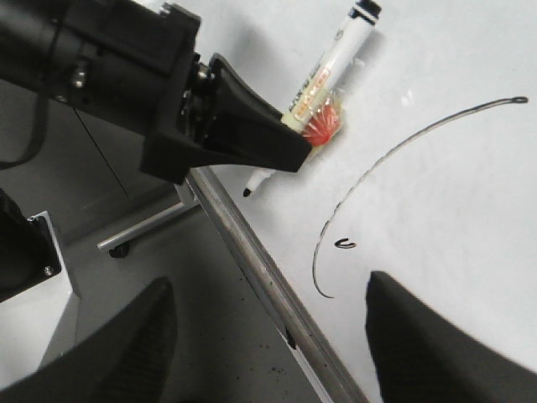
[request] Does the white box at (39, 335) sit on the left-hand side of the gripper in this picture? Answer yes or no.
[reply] yes
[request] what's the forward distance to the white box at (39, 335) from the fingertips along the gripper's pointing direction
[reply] 22.6 centimeters
